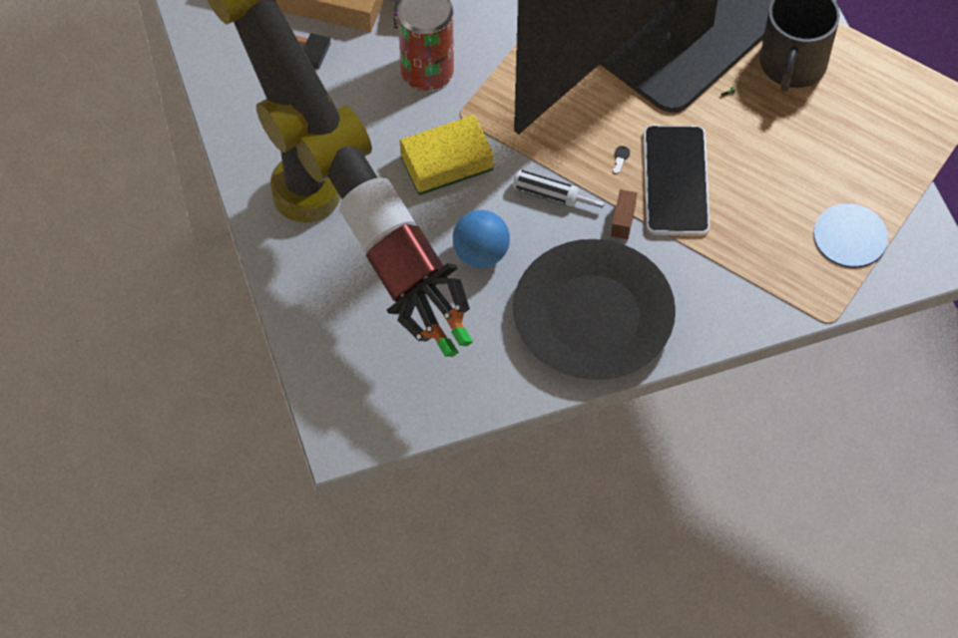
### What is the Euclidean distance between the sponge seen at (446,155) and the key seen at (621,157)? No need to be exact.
Approx. 0.2 m.

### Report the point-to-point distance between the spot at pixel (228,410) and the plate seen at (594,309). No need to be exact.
Approx. 1.0 m.

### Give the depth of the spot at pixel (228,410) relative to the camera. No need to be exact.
Approx. 3.1 m.

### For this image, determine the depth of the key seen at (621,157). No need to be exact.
Approx. 2.4 m.

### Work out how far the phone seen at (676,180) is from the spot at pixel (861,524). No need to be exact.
Approx. 0.9 m.

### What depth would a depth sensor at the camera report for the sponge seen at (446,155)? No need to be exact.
Approx. 2.4 m.

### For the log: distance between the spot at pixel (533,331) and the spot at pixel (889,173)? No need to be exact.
Approx. 0.5 m.

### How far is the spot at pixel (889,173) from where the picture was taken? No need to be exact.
Approx. 2.4 m.

